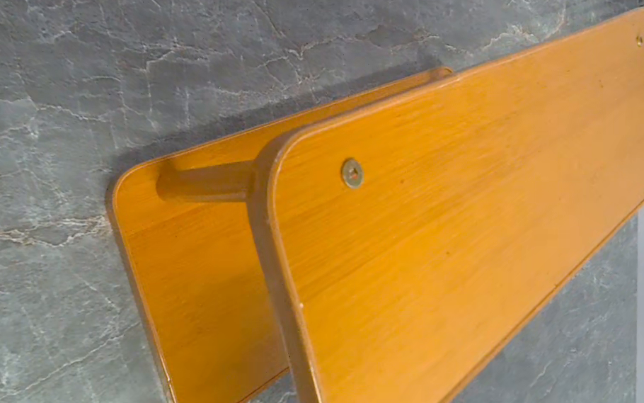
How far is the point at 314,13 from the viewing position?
317mm

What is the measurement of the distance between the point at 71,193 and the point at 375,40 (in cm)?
23.4

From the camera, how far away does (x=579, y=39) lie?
0.763ft

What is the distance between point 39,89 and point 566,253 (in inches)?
9.65

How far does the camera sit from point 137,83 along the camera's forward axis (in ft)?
0.777

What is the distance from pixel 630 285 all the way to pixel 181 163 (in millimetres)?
626

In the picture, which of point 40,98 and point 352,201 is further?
point 40,98

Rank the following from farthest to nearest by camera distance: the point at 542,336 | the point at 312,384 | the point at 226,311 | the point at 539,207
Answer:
the point at 542,336
the point at 226,311
the point at 539,207
the point at 312,384

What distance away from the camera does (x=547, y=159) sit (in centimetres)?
21.0

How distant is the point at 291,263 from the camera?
0.122 metres

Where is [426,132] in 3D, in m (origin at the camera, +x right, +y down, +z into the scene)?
(0.032, -0.021, 0.158)

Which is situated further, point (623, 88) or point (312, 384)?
point (623, 88)

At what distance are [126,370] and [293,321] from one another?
14.9 centimetres

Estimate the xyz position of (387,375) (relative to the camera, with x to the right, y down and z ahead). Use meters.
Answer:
(0.018, 0.048, 0.144)

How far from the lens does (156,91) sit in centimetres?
24.4

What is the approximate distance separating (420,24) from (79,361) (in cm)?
32.7

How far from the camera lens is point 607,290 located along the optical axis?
60.9 centimetres

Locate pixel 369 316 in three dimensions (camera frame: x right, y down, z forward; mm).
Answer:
(12, 31, 140)

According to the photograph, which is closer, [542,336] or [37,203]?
[37,203]

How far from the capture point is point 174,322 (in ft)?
0.787

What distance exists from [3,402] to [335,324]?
0.540 ft

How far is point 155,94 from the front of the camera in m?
0.243

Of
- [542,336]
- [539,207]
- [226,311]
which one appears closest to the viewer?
[539,207]
